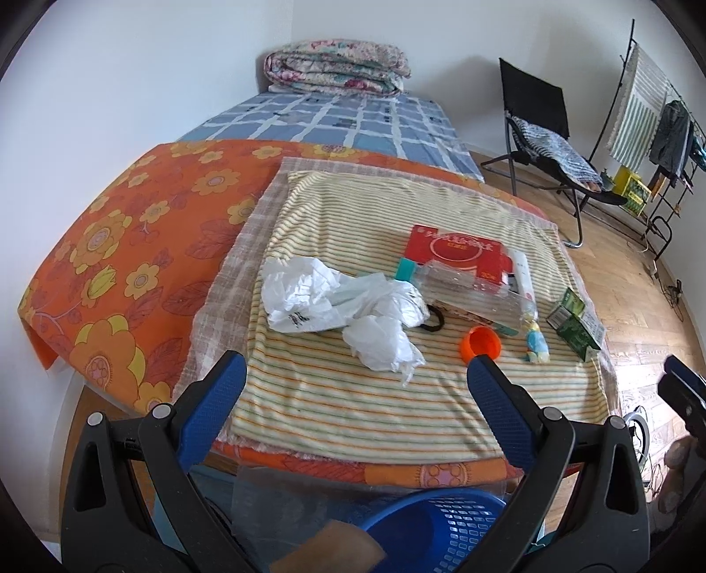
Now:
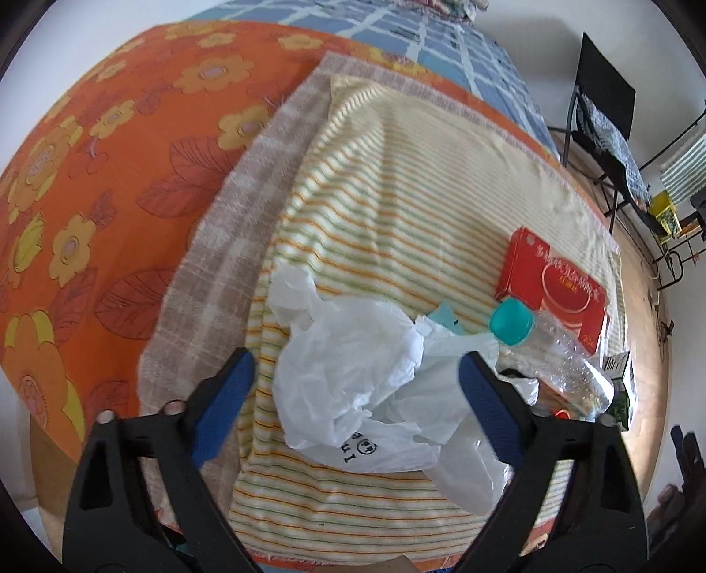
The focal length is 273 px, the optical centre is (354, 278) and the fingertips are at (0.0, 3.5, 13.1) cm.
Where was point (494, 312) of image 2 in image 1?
[394, 271]
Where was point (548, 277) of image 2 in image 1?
[437, 245]
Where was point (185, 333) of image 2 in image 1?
[221, 301]
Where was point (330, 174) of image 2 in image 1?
[290, 225]
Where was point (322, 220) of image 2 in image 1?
[287, 245]
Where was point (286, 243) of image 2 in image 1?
[270, 256]
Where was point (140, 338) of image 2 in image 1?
[193, 314]
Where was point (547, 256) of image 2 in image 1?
[435, 235]
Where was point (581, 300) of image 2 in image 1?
[472, 252]
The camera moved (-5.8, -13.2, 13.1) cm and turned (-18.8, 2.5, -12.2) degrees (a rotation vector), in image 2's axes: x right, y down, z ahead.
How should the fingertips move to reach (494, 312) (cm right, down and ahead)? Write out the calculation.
Match in image 1: (394, 271)
Lens distortion: significant, but it mostly cancels in the depth
Corrected for the turn = (394, 271) rotated by (18.8, -2.5, 12.2) degrees = (394, 186)
Disparity in y = 186 - 312 = -126 px
Pixels from centre = 186 - 278 = -92 px
Depth = (focal length · move down - pixels from centre · move ahead) / disparity = (273 · (-13.2) - (-92) · 13.1) / (-126) = (-3603.6 - (-1205.2)) / (-126) = -2398.4 / (-126) = 19.0 cm
Right of the camera ≈ 10.8 cm
Down from the camera ≈ 2.6 cm
From the fingertips = (right, down, depth) - fingertips = (10.8, 2.6, 19.0) - (0.0, 3.5, 13.1) = (10.8, -0.9, 5.9) cm
Is that point where the fingertips would close? no
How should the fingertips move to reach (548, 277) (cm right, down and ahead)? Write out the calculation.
Match in image 1: (437, 245)
Lens distortion: significant, but it mostly cancels in the depth
Corrected for the turn = (437, 245) rotated by (18.8, -2.5, 12.2) degrees = (446, 168)
Disparity in y = 168 - 277 = -109 px
Pixels from centre = 168 - 278 = -110 px
Depth = (focal length · move down - pixels from centre · move ahead) / disparity = (273 · (-13.2) - (-110) · 13.1) / (-109) = (-3603.6 - (-1441)) / (-109) = -2162.6 / (-109) = 19.8 cm
Right of the camera ≈ 17.3 cm
Down from the camera ≈ -0.1 cm
From the fingertips = (right, down, depth) - fingertips = (17.3, -0.1, 19.8) - (0.0, 3.5, 13.1) = (17.3, -3.6, 6.7) cm
Is that point where the fingertips would close? no
